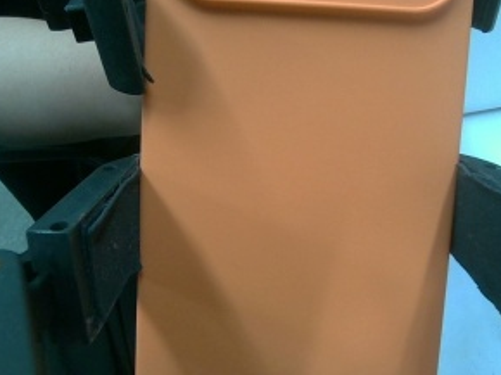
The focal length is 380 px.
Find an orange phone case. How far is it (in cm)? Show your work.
Position in the image: (308, 57)
Edge pixels: (141, 163), (454, 171)
Size in the image = √((454 - 141)² + (171 - 163)²) = 313 px
Actual size ≈ 6.4 cm
Depth = focal length × actual size / size in the image = 380 × 6.4 / 313 = 7.8 cm
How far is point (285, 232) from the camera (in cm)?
7.8
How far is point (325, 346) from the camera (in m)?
0.081
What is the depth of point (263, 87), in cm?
7.3
